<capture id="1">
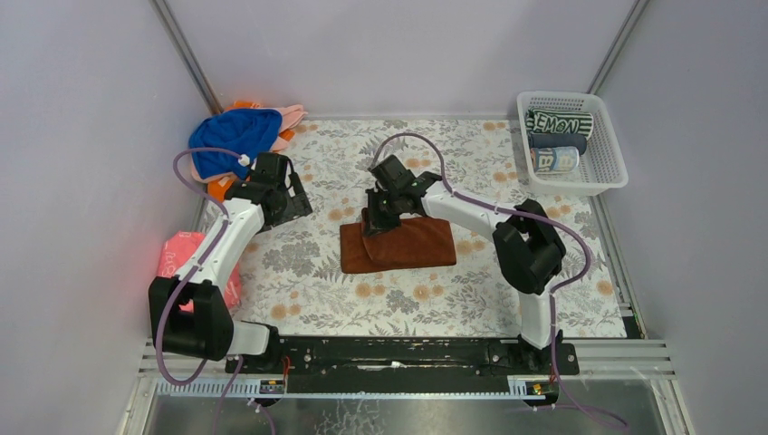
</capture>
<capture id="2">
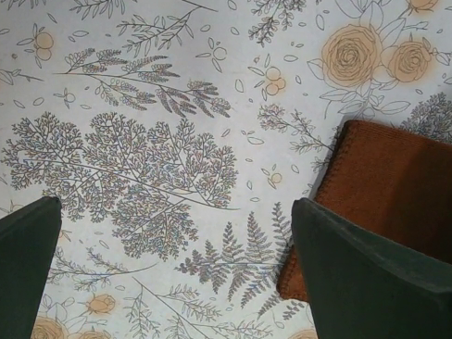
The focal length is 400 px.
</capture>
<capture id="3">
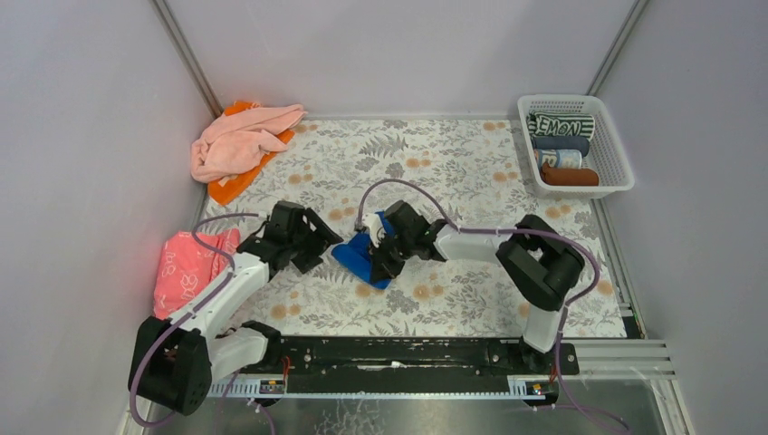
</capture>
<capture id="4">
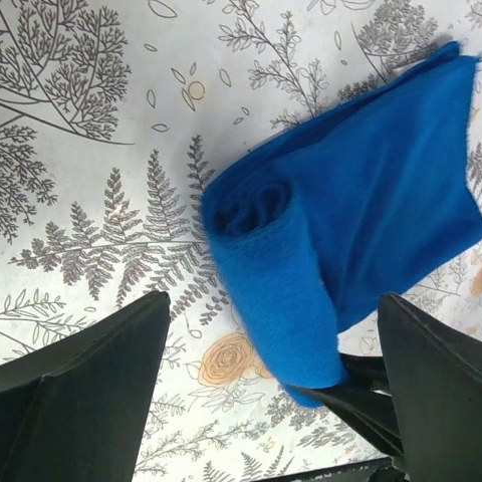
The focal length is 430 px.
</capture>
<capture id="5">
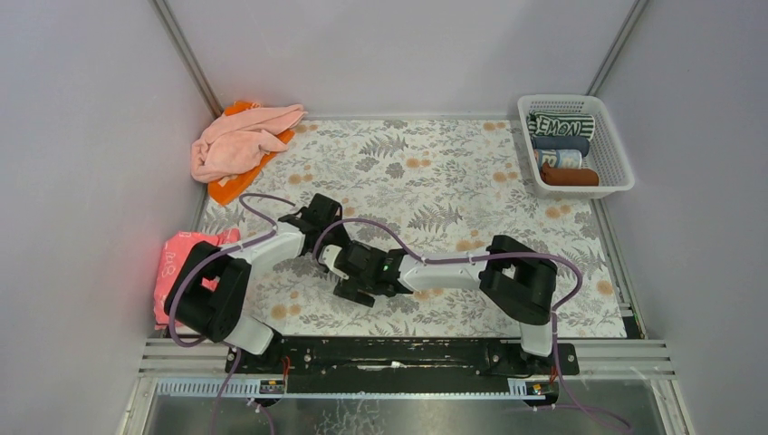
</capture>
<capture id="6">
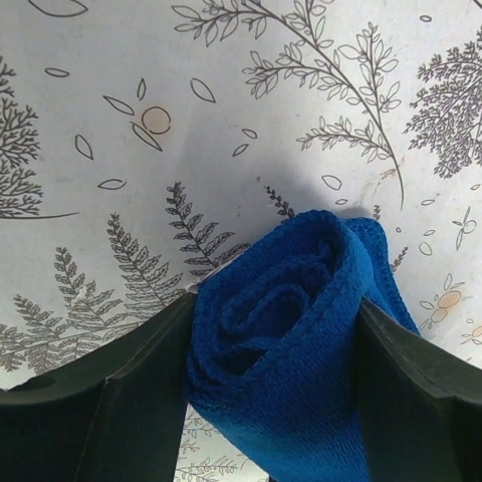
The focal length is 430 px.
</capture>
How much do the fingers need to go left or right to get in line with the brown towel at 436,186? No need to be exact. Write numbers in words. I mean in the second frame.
right by one hundred eighty-two millimetres

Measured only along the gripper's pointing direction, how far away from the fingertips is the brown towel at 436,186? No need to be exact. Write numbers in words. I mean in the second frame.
eighty-two millimetres

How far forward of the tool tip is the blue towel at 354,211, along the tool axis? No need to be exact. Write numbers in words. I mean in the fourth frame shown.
ninety-four millimetres

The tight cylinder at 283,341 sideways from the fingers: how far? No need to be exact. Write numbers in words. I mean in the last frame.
right by four millimetres

